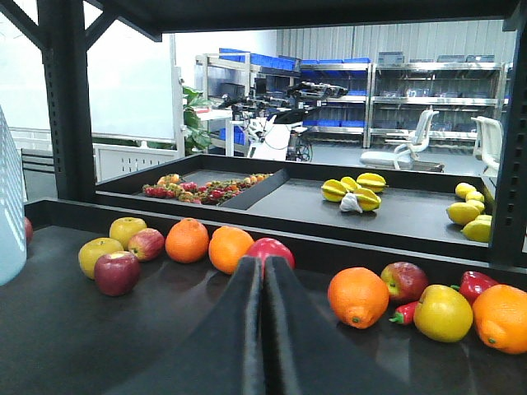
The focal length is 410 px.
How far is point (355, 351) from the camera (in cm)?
7.1
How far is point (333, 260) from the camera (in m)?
0.83
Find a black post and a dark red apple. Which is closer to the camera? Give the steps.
Black post: pixel (61, 16), depth ≈ 102.2 cm
Dark red apple: pixel (146, 243), depth ≈ 86.7 cm
Depths: 86.7 < 102.2
Closer to the camera: dark red apple
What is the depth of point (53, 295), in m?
0.74
